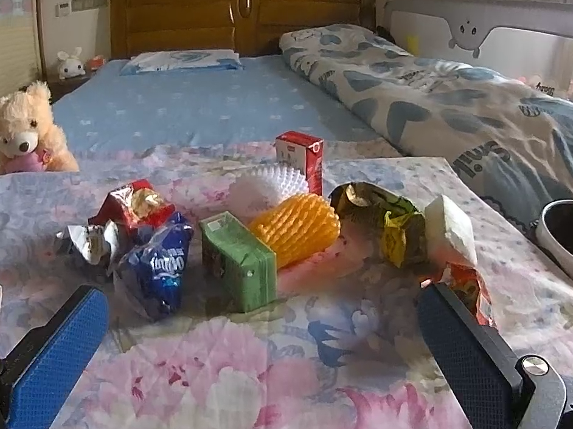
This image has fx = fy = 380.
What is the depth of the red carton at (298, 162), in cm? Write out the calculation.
Physical size ~ 5.0 cm
Endpoints: (279, 162), (322, 163)
Apparent size = sqrt((322 - 279)**2 + (163 - 162)**2) = 43 px
Distance = focal length * physical size / apparent size = 380 * 5.0 / 43 = 44.2 cm
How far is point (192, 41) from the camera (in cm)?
230.0
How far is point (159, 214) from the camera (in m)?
0.380
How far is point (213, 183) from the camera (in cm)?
51.3
